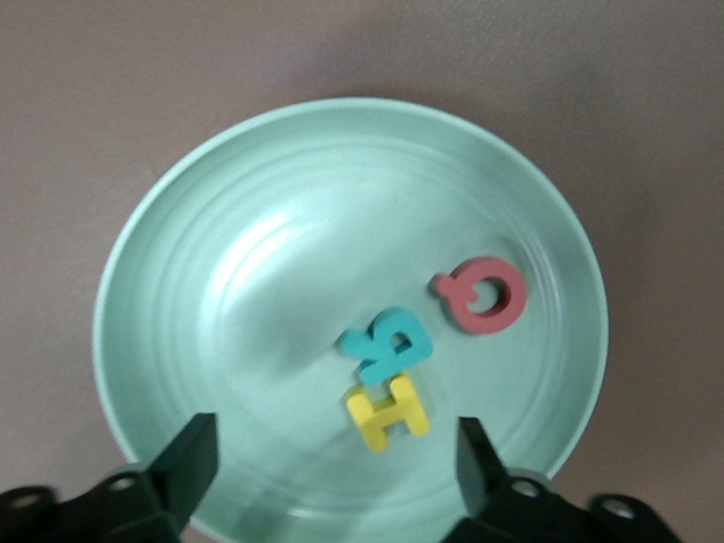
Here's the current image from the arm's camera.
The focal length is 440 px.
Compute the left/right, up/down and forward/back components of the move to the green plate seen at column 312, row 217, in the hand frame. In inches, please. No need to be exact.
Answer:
I'd say 0 in left, 3 in up and 1 in forward.
